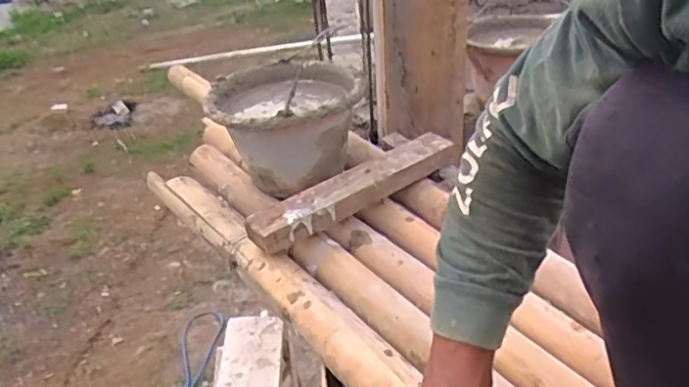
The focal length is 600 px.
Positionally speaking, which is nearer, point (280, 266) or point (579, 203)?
point (579, 203)

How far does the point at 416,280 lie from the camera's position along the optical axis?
80.5 cm

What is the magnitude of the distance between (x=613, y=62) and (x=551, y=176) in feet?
0.498

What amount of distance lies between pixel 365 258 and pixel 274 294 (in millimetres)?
135

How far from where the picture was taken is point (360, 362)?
0.657 meters

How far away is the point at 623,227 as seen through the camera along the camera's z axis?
0.250 metres

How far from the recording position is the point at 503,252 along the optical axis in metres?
0.446

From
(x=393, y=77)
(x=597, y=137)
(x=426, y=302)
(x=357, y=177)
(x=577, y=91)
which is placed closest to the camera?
(x=597, y=137)

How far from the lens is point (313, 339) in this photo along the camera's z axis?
28.70 inches

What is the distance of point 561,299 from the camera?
0.733 meters

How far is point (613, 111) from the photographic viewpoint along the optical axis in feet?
0.858

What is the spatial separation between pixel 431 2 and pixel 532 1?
176.7 cm

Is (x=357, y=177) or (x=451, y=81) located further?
(x=451, y=81)

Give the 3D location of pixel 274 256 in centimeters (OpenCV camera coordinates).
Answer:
(-9.6, 8.7, 82.3)

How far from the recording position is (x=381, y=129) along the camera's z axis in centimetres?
126.7

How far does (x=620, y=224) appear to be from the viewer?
0.824 ft

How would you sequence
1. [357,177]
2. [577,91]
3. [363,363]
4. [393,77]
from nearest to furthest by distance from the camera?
1. [577,91]
2. [363,363]
3. [357,177]
4. [393,77]

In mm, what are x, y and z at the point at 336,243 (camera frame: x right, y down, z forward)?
(-12, 72, 860)

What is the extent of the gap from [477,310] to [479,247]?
46mm

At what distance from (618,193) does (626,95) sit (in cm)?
4.6

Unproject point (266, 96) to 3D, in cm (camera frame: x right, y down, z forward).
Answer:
(-13.6, -17.1, 105.4)

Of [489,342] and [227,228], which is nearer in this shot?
[489,342]

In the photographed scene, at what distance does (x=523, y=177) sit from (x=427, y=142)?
537mm
